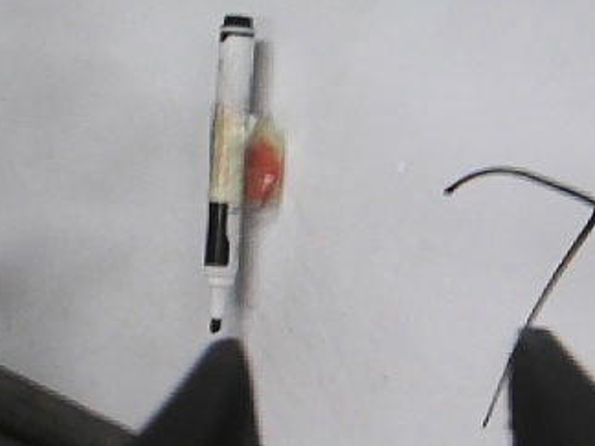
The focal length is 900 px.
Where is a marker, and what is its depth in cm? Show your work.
Pixel: (235, 37)
Endpoints: (214, 333), (239, 14)
Size in the image = sqrt((239 - 214)**2 + (333 - 14)**2) = 320 px
Actual size ~ 14.7 cm
Depth = focal length * actual size / size in the image = 900 * 14.7 / 320 = 41.3 cm
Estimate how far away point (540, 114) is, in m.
0.338
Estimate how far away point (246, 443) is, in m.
0.106
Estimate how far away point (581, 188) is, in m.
0.328
